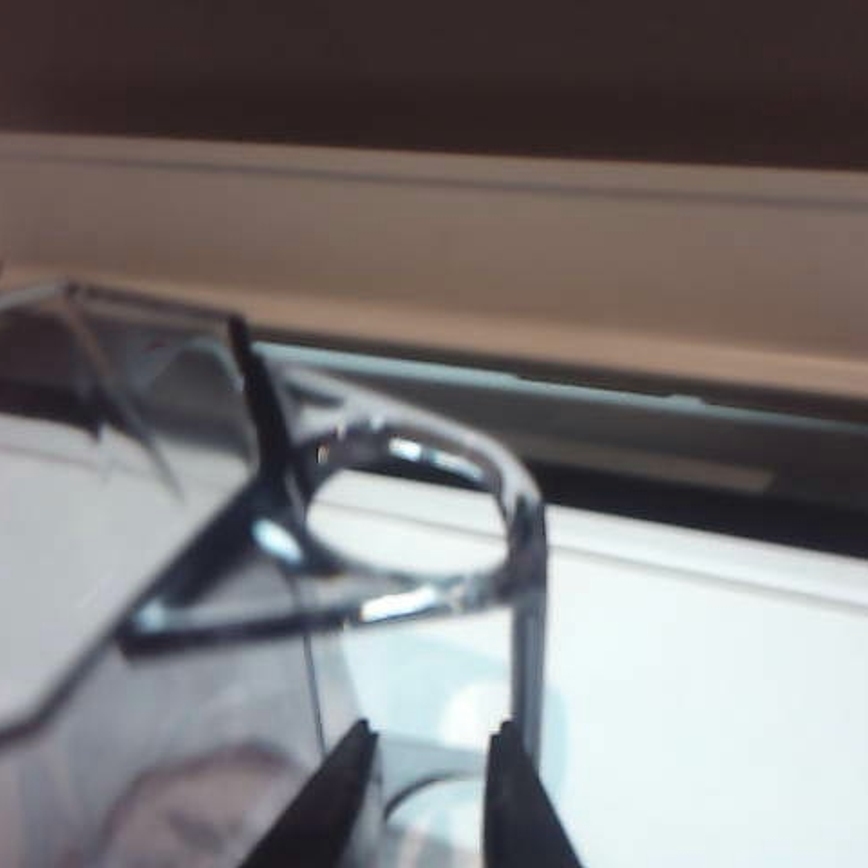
> Fingertips to the angular handle located at column 467, row 490: how far, in mm? Leave out the unit.
133
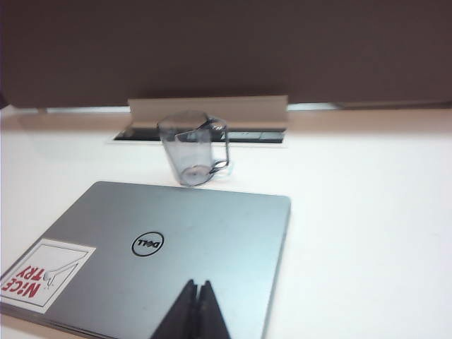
> Fingertips to the white-and-red sticker: how far, in mm? Leave out the unit.
365
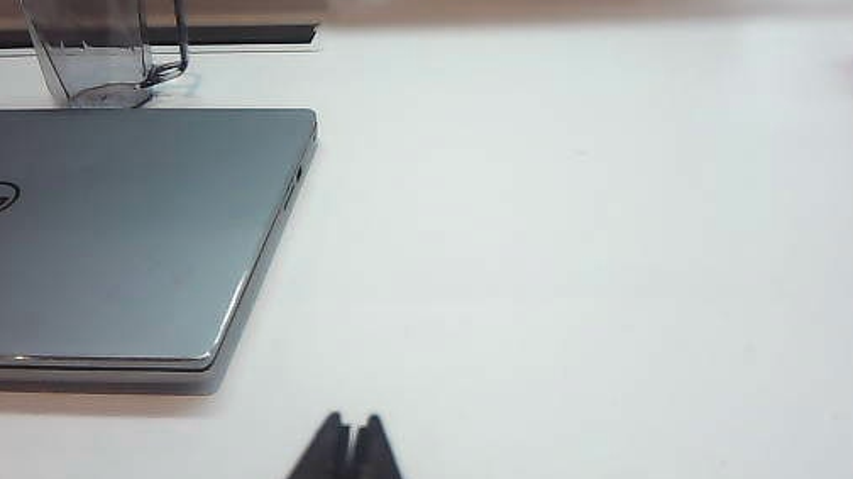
> Fingertips to the lid located at column 80, row 234: how far, in mm? Leave out the unit.
332
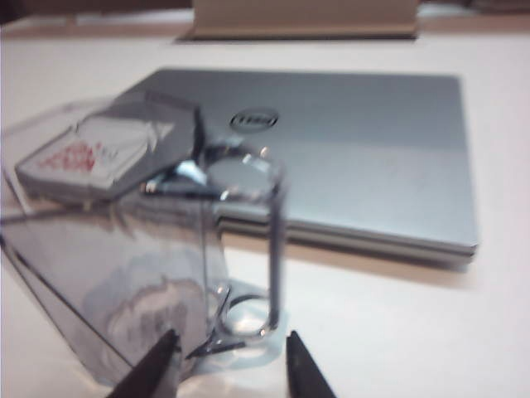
> Fingertips to the laptop located at column 348, row 141: how far, in mm? Leave out the unit.
205
